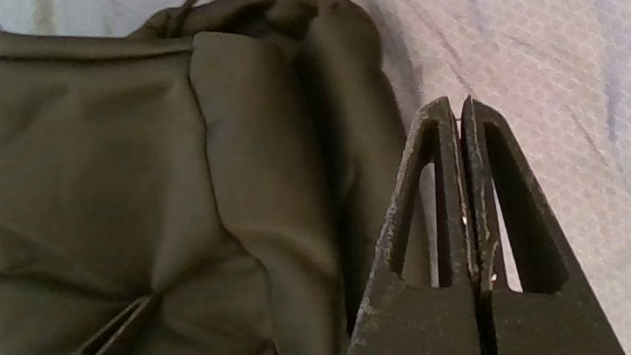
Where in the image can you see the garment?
(127, 182)

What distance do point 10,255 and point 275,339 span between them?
0.17 metres

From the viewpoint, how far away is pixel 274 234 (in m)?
0.32

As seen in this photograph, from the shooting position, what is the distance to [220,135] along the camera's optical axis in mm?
320

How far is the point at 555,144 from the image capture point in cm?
30.8

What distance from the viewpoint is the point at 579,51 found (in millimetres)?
297

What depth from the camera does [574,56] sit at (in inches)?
11.75

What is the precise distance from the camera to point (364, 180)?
0.33m

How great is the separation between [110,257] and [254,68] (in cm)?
14.8

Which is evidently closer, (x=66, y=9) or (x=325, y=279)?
(x=325, y=279)

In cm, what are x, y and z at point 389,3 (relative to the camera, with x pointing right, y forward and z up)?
(4.6, 34.5, 11.0)

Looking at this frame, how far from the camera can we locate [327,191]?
33.5cm

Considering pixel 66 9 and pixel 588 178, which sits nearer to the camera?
pixel 588 178

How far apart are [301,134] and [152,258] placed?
0.12 m

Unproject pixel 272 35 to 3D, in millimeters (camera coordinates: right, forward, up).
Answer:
(-26, 351, 89)

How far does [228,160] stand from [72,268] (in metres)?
0.13

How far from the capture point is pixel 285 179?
320 mm
